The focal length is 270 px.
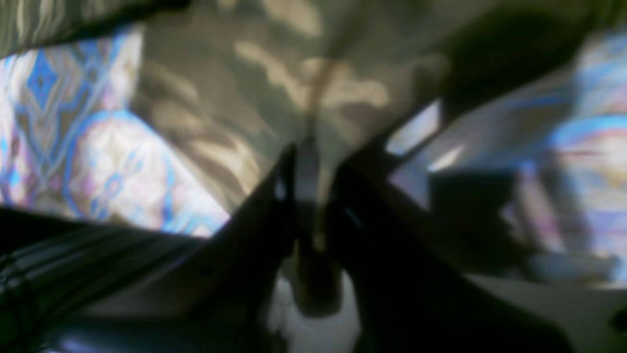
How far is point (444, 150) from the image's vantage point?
11.5cm

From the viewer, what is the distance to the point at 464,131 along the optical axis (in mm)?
113

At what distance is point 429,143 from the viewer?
11.5cm
